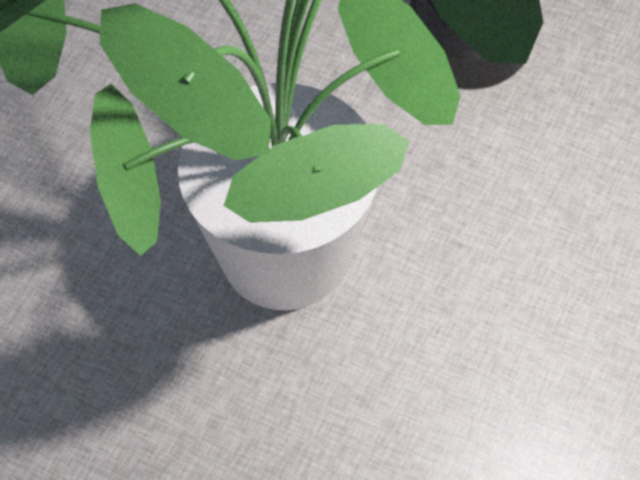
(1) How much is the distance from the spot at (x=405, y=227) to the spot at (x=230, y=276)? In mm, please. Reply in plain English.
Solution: In the real scene, the spot at (x=405, y=227) and the spot at (x=230, y=276) are separated by 111 mm, point to point.
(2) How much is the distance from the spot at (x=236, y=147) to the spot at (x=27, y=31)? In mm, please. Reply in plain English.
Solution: In the real scene, the spot at (x=236, y=147) and the spot at (x=27, y=31) are separated by 149 mm, point to point.
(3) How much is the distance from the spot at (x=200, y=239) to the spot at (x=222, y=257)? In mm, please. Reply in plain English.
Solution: In the real scene, the spot at (x=200, y=239) and the spot at (x=222, y=257) are separated by 75 mm, point to point.
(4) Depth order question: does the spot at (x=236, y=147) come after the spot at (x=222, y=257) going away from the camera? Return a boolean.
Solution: false
